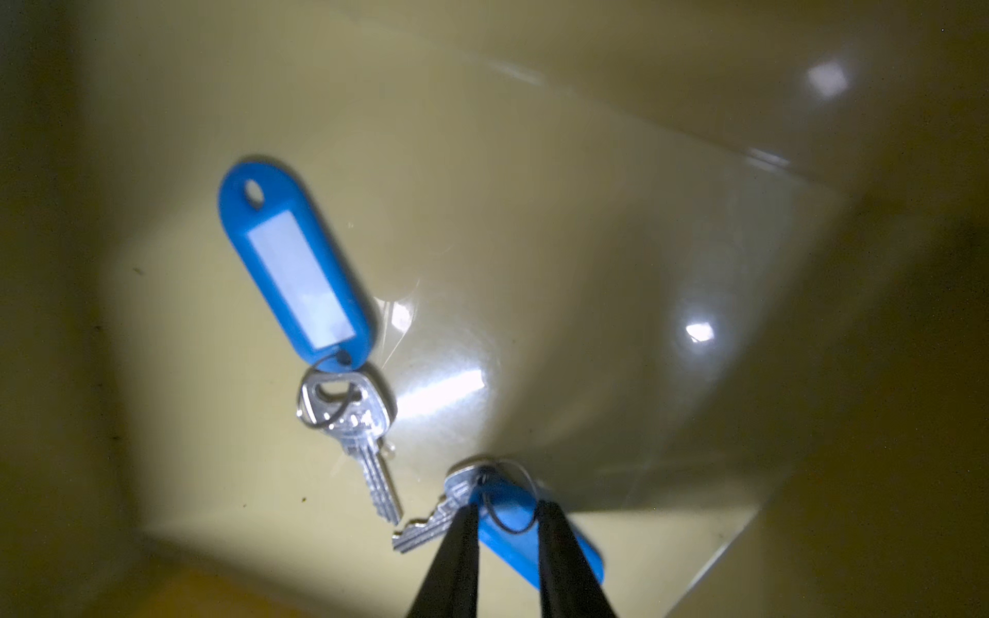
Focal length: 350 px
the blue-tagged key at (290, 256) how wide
Roughly 0.8in.
